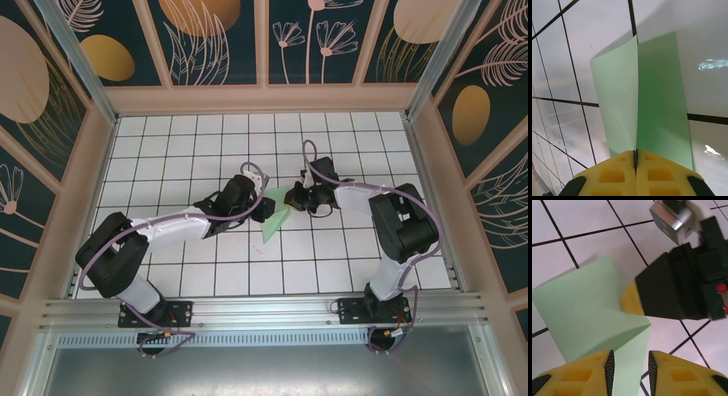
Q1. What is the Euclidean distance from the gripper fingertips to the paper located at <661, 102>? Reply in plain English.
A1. Distance is 4 centimetres.

